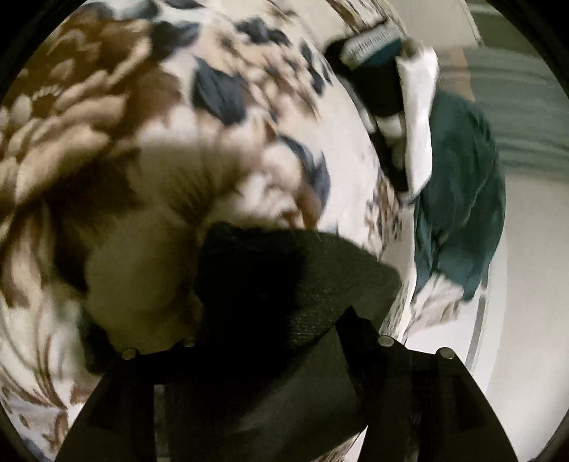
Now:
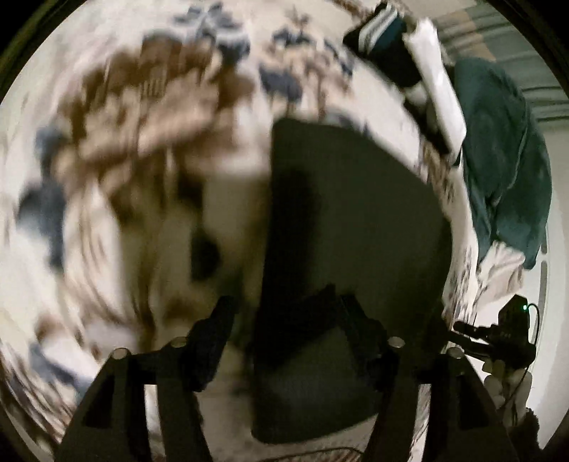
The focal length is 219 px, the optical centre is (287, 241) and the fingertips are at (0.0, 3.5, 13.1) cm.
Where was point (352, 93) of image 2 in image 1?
[317, 114]
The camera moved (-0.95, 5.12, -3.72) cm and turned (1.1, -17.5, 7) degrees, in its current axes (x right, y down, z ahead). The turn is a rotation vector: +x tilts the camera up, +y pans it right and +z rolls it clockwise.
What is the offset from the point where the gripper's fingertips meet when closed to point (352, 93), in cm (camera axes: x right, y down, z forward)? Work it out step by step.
In image 1: (317, 114)
Lens distortion: too large to triangulate
Estimated depth ≈ 20.0 cm
Right of the camera ≈ 7.4 cm
Down from the camera ≈ -16.9 cm
From the fingertips = (right, down, depth) - fingertips = (7.4, -16.9, 20.0) - (0.0, 3.5, 13.1) = (7.4, -20.4, 6.9) cm
Is that point where the fingertips would close? no
